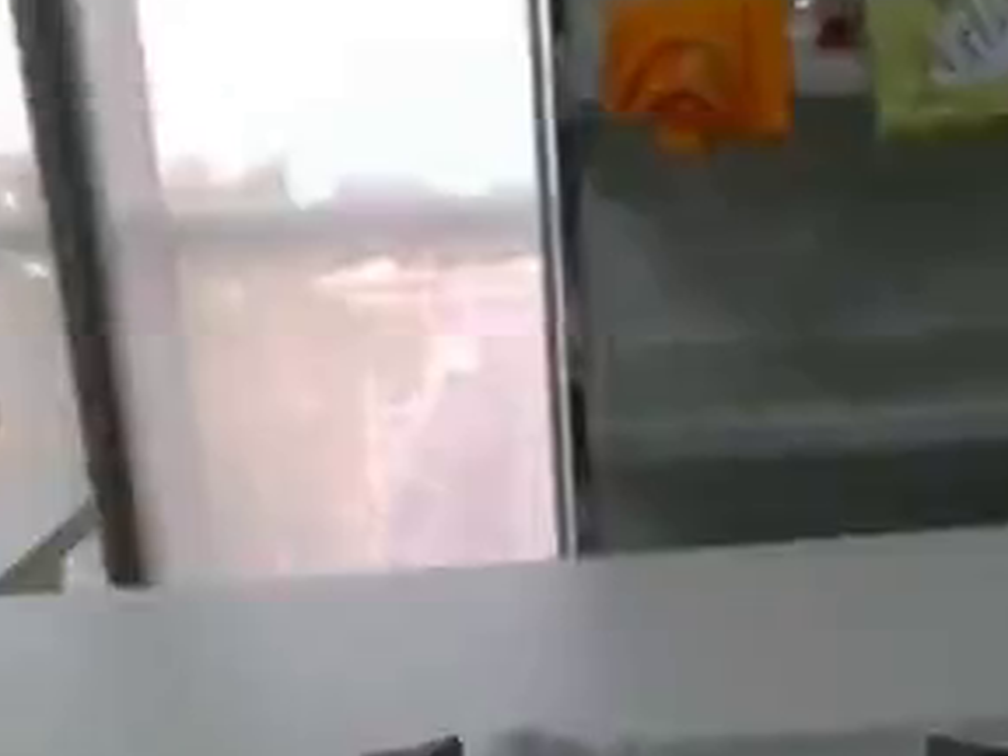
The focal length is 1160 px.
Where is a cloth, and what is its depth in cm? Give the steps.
Pixel: (701, 71)
Edges: (603, 70), (792, 70)
Apparent size = 792 − 603 = 189 px
Actual size ≈ 18.3 cm
Distance = focal length × actual size / apparent size = 1160 × 18.3 / 189 = 112.3 cm
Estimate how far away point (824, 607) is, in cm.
57.8
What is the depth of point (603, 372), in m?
1.44
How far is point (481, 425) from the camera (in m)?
1.77
